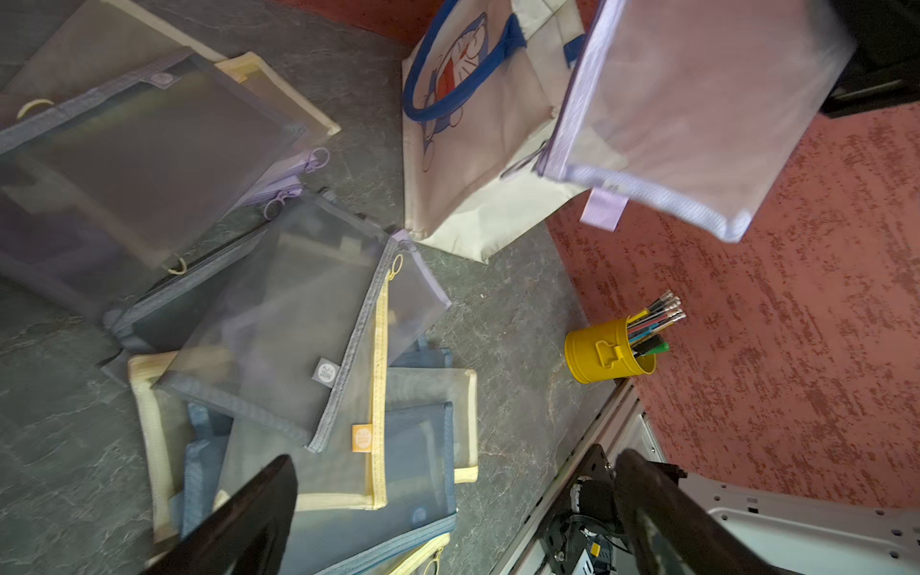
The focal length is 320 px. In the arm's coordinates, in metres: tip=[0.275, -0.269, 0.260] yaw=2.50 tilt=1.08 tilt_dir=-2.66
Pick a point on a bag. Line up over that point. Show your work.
Bag: pixel (483, 92)
Spot straight below the gripper: (269, 459)
Offset right in the picture ≈ 0.095 m
Offset up in the picture ≈ 0.324 m
Picture right, in the arm's axes = (cos(yaw), sin(yaw)) = (cos(2.50), sin(2.50)) = (-0.801, 0.598)
Picture up, in the arm's axes = (-sin(yaw), cos(yaw)) = (-0.598, -0.801)
Move = offset right * picture right + offset up * picture up = 0.095 * (-0.801, 0.598) + 0.324 * (-0.598, -0.801) = (-0.270, -0.203) m
New position = tip + move = (0.275, -0.269) + (-0.270, -0.203) = (0.005, -0.472) m
Distance to move = sqrt((-0.270)^2 + (-0.203)^2) = 0.338 m
Lined up before moving (within 0.02 m)? 0.338 >= 0.02, so no
